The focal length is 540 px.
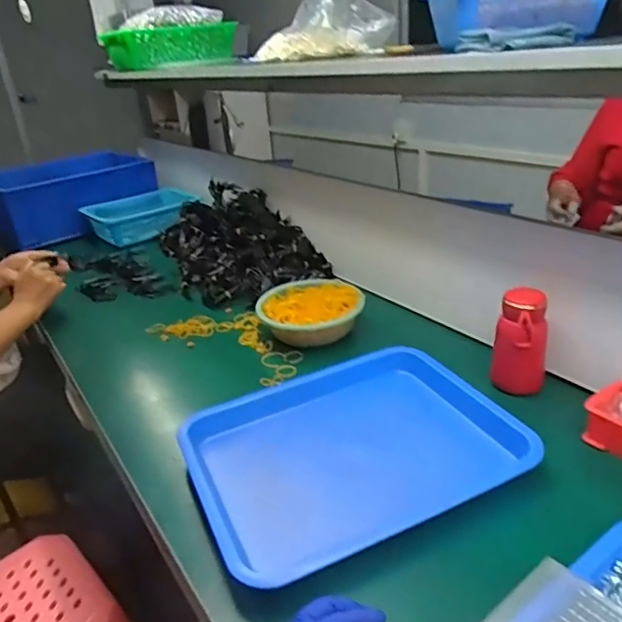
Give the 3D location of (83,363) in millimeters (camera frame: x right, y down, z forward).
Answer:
(-512, 119, 1214)

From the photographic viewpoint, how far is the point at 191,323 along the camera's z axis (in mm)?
1039

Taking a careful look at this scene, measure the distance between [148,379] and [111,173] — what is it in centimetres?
80.8

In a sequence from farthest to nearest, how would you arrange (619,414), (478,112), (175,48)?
(478,112)
(175,48)
(619,414)

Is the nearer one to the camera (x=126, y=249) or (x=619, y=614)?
(x=619, y=614)

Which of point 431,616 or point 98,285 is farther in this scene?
point 98,285

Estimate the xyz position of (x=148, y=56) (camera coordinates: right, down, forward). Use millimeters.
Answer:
(-441, -693, 1470)

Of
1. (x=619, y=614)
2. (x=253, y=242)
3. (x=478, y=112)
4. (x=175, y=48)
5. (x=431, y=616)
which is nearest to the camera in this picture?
(x=619, y=614)

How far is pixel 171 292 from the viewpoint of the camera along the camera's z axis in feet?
4.012

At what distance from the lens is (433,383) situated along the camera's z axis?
762mm

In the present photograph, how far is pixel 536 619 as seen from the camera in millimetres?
435

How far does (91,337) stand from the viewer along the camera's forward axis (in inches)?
48.06

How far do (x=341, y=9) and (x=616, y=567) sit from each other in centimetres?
103.2

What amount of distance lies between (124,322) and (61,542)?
0.468 metres

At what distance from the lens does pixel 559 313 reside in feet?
2.673

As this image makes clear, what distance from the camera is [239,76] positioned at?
3.354 ft

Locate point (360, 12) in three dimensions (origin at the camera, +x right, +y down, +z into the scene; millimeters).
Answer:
(98, -599, 1083)

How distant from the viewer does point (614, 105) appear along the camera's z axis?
1274 mm

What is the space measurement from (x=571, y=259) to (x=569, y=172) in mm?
677

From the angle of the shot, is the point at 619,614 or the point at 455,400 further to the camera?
the point at 455,400

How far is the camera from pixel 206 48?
1.551 meters

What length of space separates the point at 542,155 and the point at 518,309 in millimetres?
2253

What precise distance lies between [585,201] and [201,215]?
98.6 cm
